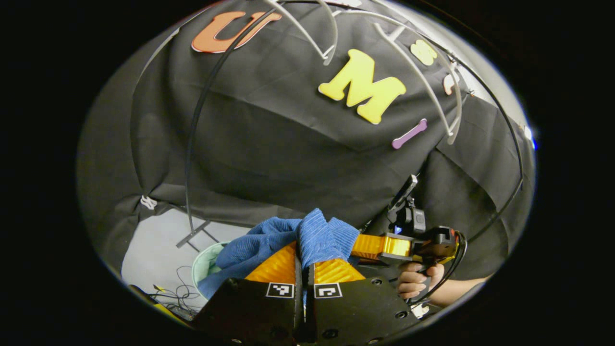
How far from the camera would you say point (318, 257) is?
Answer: Its depth is about 10.5 cm.
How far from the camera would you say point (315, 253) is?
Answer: Its depth is about 11.0 cm.
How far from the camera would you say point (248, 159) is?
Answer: Its depth is about 62.9 cm.
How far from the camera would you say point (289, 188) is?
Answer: Its depth is about 80.2 cm.
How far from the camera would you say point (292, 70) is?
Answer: Its depth is about 39.6 cm.
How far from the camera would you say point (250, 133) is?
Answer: Its depth is about 54.2 cm.
